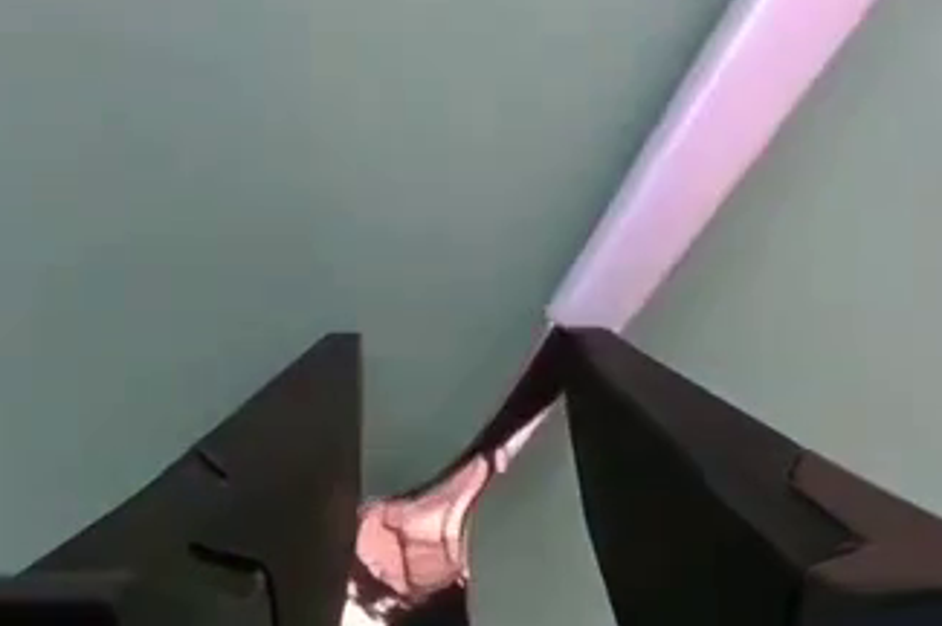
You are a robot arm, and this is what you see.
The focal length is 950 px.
Give the along-axis distance from the fingertip plane to the pale-blue spoon near (784,13). about 23 millimeters
Give the vertical distance between the gripper's pointing direction and the pale-blue spoon near (784,13) in the hand-mounted camera view. up 40 millimeters
My fingers vs the pale-blue spoon near (784,13): how far apart, left to right? right 36 millimeters
